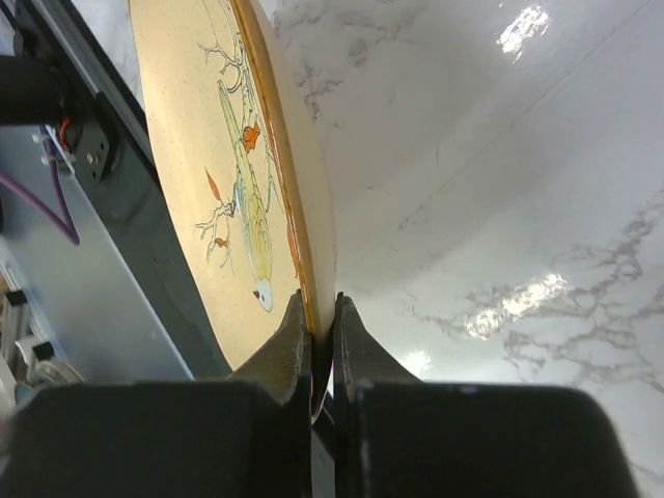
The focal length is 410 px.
closer to camera: the spot at pixel (x=613, y=162) or the spot at pixel (x=506, y=254)?
a: the spot at pixel (x=506, y=254)
b: the spot at pixel (x=613, y=162)
b: the spot at pixel (x=613, y=162)
Which one is farther, camera-wise: the spot at pixel (x=116, y=243) or the spot at pixel (x=444, y=313)?
a: the spot at pixel (x=116, y=243)
b: the spot at pixel (x=444, y=313)
a: the spot at pixel (x=116, y=243)
Camera distance of the spot at pixel (x=155, y=275)?
a: 21.8 cm
b: 38.5 cm
c: 120.4 cm
d: 68.1 cm
b: 38.5 cm
Which is closer to the camera if you compare the spot at pixel (x=110, y=356) and the spot at pixel (x=95, y=25)?
a: the spot at pixel (x=110, y=356)
b: the spot at pixel (x=95, y=25)
b: the spot at pixel (x=95, y=25)
